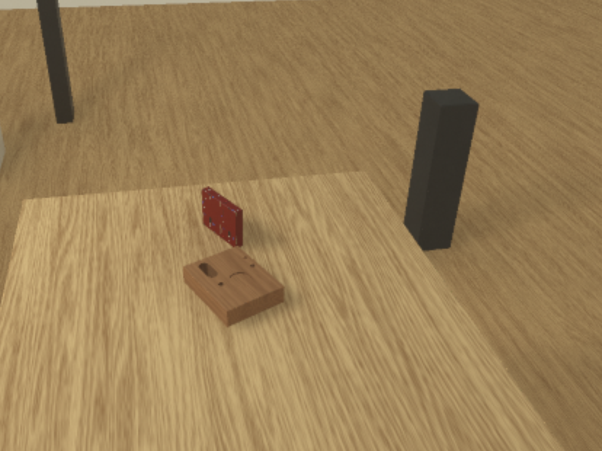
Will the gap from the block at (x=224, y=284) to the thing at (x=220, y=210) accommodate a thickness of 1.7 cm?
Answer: Yep.
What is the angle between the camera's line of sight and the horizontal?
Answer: 33 deg.
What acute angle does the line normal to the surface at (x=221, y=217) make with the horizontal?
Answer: 0 deg.
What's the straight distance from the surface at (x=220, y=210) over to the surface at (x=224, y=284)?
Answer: 17.5 cm.
